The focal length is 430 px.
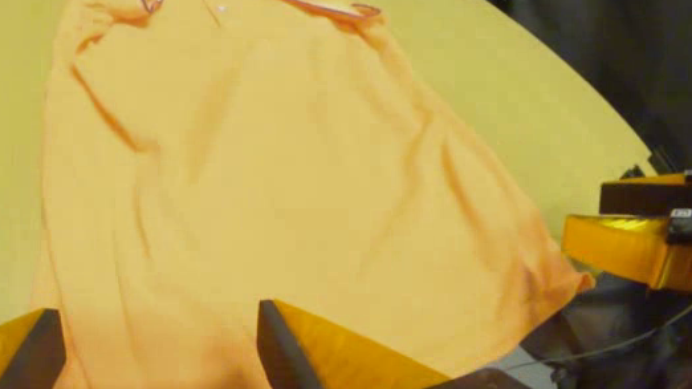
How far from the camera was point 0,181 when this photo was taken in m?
0.178

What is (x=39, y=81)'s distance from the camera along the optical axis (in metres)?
0.235

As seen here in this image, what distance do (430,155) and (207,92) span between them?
0.180 meters

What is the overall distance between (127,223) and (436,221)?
0.198 m

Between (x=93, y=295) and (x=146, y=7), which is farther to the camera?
(x=146, y=7)

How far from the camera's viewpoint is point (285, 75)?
0.339 m

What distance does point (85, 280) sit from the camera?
171 mm

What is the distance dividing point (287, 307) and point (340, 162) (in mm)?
160

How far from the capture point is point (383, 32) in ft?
1.445

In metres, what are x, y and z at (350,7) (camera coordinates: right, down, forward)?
(0.020, -0.230, 0.438)

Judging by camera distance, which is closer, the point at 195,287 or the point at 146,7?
the point at 195,287

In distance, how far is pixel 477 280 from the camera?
0.896ft

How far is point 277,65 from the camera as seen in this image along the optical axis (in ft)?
1.128

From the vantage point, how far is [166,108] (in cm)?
26.5

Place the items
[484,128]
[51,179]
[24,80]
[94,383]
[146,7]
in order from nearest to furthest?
[94,383] < [51,179] < [24,80] < [146,7] < [484,128]

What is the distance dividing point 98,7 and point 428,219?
36.0 cm

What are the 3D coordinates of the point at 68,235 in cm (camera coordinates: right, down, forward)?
(-13.5, 2.9, 17.9)
